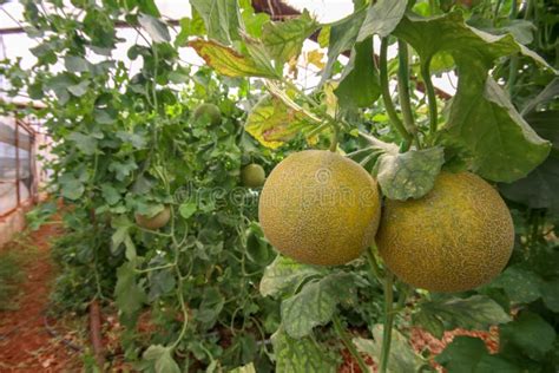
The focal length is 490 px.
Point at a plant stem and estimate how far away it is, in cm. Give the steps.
Pixel: (406, 91)
Opposite edges: (399, 39), (419, 148)
Span in the image = sqrt((419 - 399)^2 + (148 - 39)^2) = 111 px
True span: about 13.2 cm
Distance = focal length * true span / span in the image = 490 * 13.2 / 111 = 58.3 cm
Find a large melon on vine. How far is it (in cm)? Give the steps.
Pixel: (447, 235)
Opposite edges: (380, 252), (511, 220)
Span in the image = sqrt((511 - 380)^2 + (252 - 220)^2) = 135 px
True span: about 14.8 cm
Distance = focal length * true span / span in the image = 490 * 14.8 / 135 = 53.7 cm
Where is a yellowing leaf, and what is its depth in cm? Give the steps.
Pixel: (229, 60)
Opposite edges: (189, 44), (276, 77)
Span in the image = sqrt((276 - 189)^2 + (77 - 44)^2) = 93 px
True span: about 10.9 cm
Distance = focal length * true span / span in the image = 490 * 10.9 / 93 = 57.4 cm
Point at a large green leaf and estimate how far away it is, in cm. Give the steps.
Pixel: (479, 97)
Opposite edges: (438, 17), (520, 177)
Span in the image = sqrt((520 - 438)^2 + (177 - 17)^2) = 180 px
True span: about 19.4 cm
Distance = focal length * true span / span in the image = 490 * 19.4 / 180 = 52.8 cm
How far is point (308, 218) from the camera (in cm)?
56.6
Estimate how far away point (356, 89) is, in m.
0.577
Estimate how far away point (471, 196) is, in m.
0.541
